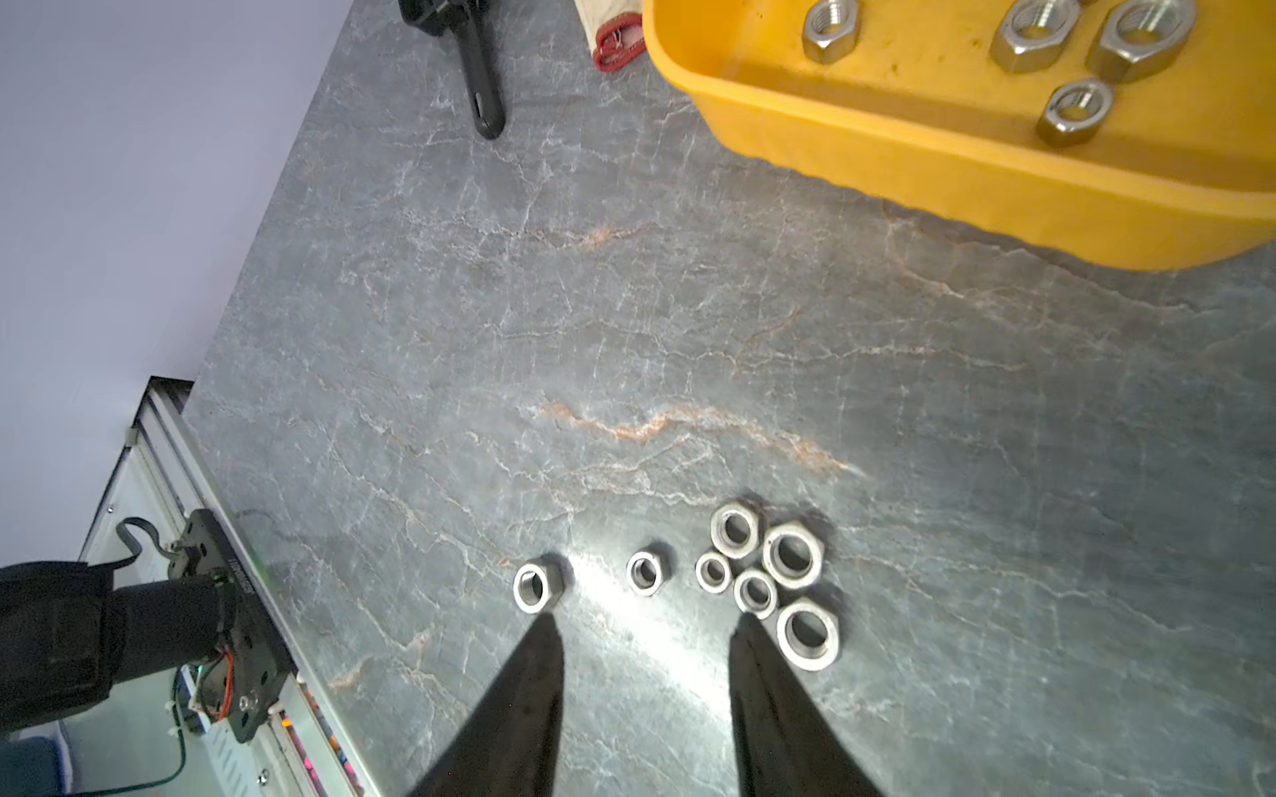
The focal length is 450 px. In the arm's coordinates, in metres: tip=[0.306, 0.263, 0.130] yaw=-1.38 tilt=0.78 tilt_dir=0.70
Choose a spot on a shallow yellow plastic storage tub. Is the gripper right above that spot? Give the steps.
Shallow yellow plastic storage tub: pixel (1083, 203)
Spot straight below the gripper: (751, 565)
Error right in the image ≈ 0.108 m
Error up in the image ≈ 0.104 m
Image right, in the arm's axes = (cos(yaw), sin(yaw)) = (cos(-1.38), sin(-1.38)) = (0.190, -0.982)
Image up, in the arm's axes = (-sin(yaw), cos(yaw)) = (0.982, 0.190)
Move = error right · image right + error up · image up = 0.108 · (0.190, -0.982) + 0.104 · (0.982, 0.190) = (0.123, -0.086) m
New position = tip + move = (0.306, 0.263) + (0.123, -0.086) = (0.429, 0.177) m
Distance to move = √(0.123² + (-0.086)²) = 0.150 m
Lined up (within 0.02 m)? 0.150 ≥ 0.02, so no
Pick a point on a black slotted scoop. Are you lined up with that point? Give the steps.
Black slotted scoop: pixel (489, 109)
Spot straight below the gripper: (751, 565)
Error right in the image ≈ -0.163 m
Error up in the image ≈ 0.262 m
Image right, in the arm's axes = (cos(yaw), sin(yaw)) = (cos(-1.38), sin(-1.38)) = (0.190, -0.982)
Image up, in the arm's axes = (-sin(yaw), cos(yaw)) = (0.982, 0.190)
Move = error right · image right + error up · image up = -0.163 · (0.190, -0.982) + 0.262 · (0.982, 0.190) = (0.226, 0.210) m
New position = tip + move = (0.306, 0.263) + (0.226, 0.210) = (0.532, 0.473) m
Distance to move = √(0.226² + 0.210²) = 0.309 m
Lined up (within 0.02 m)? 0.309 ≥ 0.02, so no
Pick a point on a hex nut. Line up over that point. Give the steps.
Hex nut: pixel (831, 28)
Spot straight below the gripper: (751, 565)
Error right in the image ≈ 0.047 m
Error up in the image ≈ 0.232 m
Image right, in the arm's axes = (cos(yaw), sin(yaw)) = (cos(-1.38), sin(-1.38)) = (0.190, -0.982)
Image up, in the arm's axes = (-sin(yaw), cos(yaw)) = (0.982, 0.190)
Move = error right · image right + error up · image up = 0.047 · (0.190, -0.982) + 0.232 · (0.982, 0.190) = (0.237, -0.002) m
New position = tip + move = (0.306, 0.263) + (0.237, -0.002) = (0.543, 0.261) m
Distance to move = √(0.237² + (-0.002)²) = 0.237 m
Lined up before the move (within 0.02 m)? 0.237 ≥ 0.02, so no
